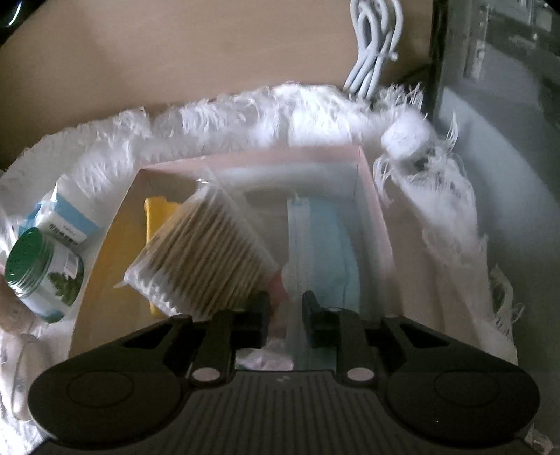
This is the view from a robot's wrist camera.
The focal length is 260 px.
**Question:** what is distance between the point at (376, 213) and the point at (489, 249)
No need to be exact. Don't use digits.
**Answer:** Eight centimetres.

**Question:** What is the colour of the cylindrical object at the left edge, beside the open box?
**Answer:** The cylindrical object is dark green with a pale label.

**Question:** distance from camera to the point at (376, 213)? No need to be exact. Don't use digits.
**Answer:** Fifteen centimetres.

**Question:** Which one is less deep in the scene, the point at (96, 264) or the point at (456, 287)?
**Answer:** The point at (456, 287).

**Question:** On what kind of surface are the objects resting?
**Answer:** A white, fluffy or fringed covering

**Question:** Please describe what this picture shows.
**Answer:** The picture shows an open box holding several items, including a pale ridged object and a light blue item, on a white fluffy covering, with a black gripper in the foreground.

